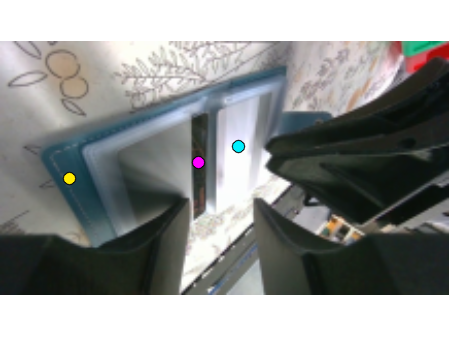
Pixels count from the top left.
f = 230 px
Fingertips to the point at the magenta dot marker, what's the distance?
~2.9 cm.
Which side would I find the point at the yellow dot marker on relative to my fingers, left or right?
Left.
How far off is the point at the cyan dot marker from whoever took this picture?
~15.3 cm.
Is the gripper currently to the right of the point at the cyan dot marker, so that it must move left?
No.
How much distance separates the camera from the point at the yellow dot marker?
~9.0 cm.
